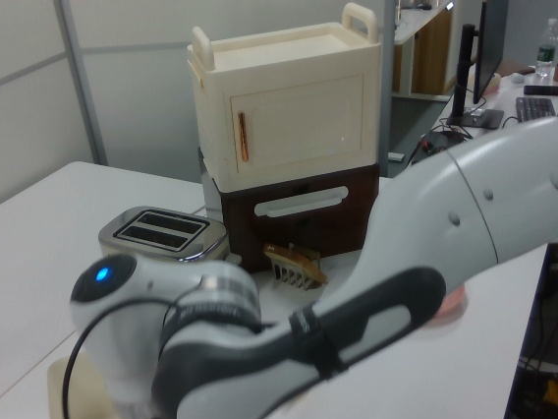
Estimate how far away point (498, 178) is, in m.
0.477
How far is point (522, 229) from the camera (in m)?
0.481
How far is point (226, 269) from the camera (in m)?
0.579
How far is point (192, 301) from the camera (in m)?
0.543
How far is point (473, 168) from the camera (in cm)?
48.8
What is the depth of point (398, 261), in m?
0.476
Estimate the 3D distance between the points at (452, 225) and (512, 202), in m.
0.049
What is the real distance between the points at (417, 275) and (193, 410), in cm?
20.7
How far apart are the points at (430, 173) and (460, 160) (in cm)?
2.5
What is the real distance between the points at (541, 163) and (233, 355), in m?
0.287
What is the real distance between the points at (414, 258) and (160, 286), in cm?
22.6
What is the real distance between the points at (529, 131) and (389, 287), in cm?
17.6
